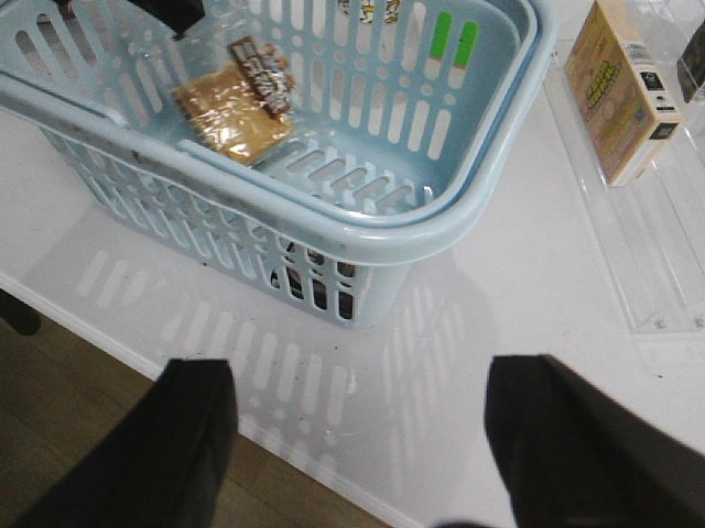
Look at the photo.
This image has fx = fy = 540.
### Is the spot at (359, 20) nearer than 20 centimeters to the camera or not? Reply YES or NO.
NO

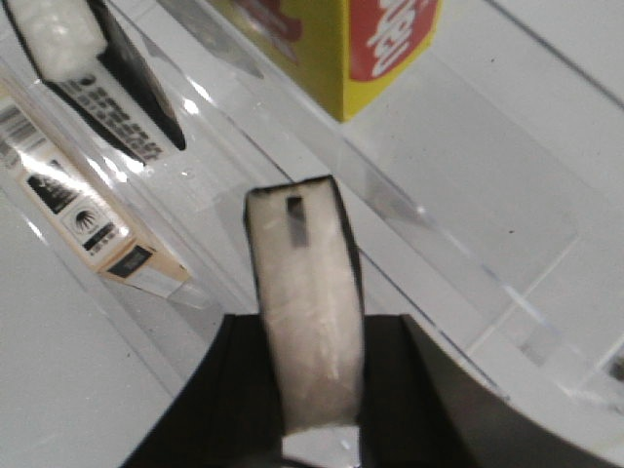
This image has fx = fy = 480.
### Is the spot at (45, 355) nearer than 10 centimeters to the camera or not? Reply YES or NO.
NO

